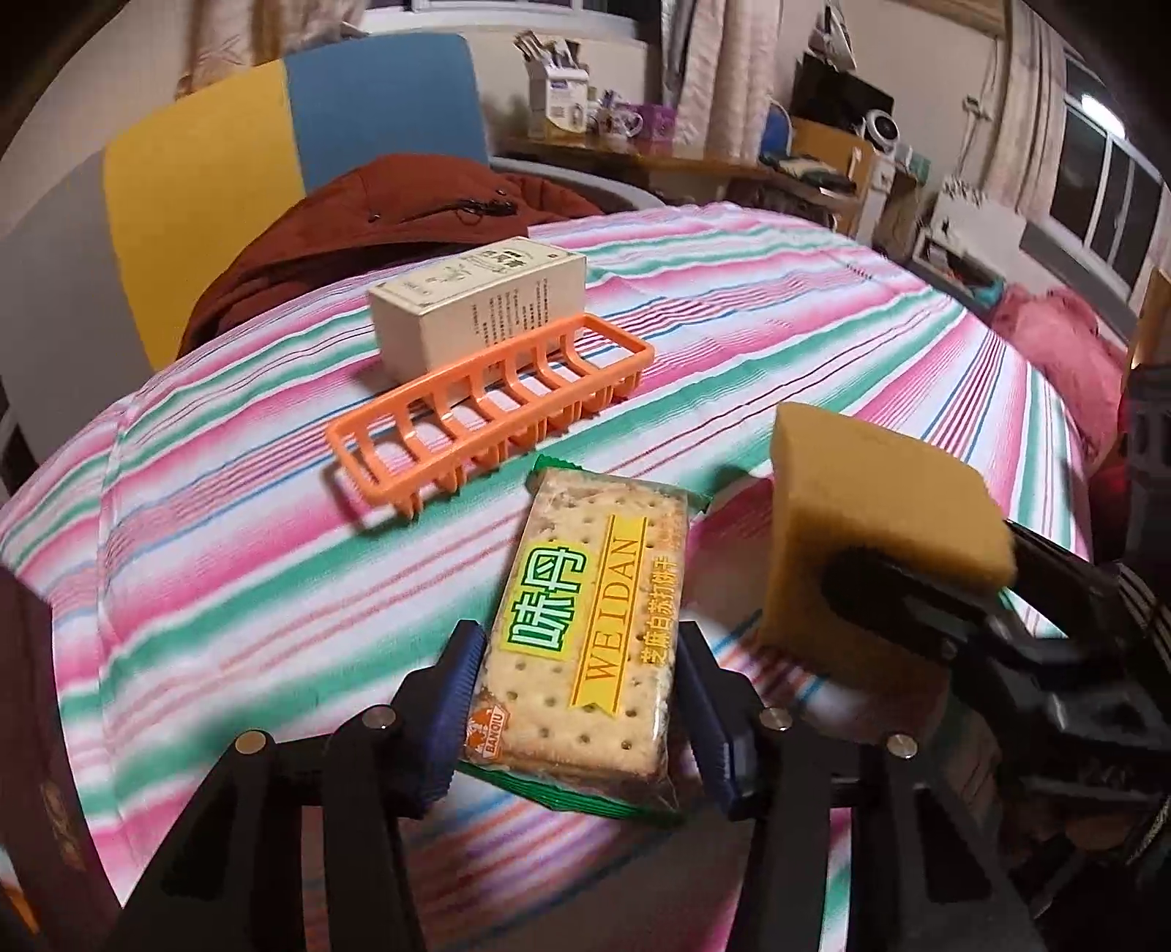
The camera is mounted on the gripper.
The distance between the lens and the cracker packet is 0.109 m.
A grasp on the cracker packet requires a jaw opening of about 0.046 m.
